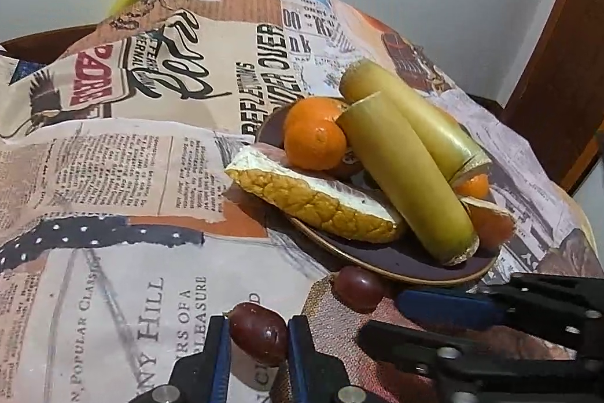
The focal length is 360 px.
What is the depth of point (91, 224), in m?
0.172
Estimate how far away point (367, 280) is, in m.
0.173
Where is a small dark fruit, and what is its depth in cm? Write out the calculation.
Location: (358, 288)
Opposite edges: (345, 305), (370, 271)
Span in the image = sqrt((370 - 345)**2 + (305 - 271)**2) = 42 px
Actual span ~ 2.1 cm
Depth = focal length * actual span / span in the image = 360 * 2.1 / 42 = 18.0 cm
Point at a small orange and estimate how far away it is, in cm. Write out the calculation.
Location: (316, 145)
Opposite edges: (284, 145), (346, 145)
Span in the image = 346 - 284 = 62 px
Actual span ~ 3.4 cm
Depth = focal length * actual span / span in the image = 360 * 3.4 / 62 = 19.7 cm
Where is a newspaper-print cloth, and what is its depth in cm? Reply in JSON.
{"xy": [69, 246], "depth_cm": 15.8}
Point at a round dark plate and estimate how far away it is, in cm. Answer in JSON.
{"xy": [403, 259], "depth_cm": 20.1}
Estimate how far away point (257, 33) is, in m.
0.456
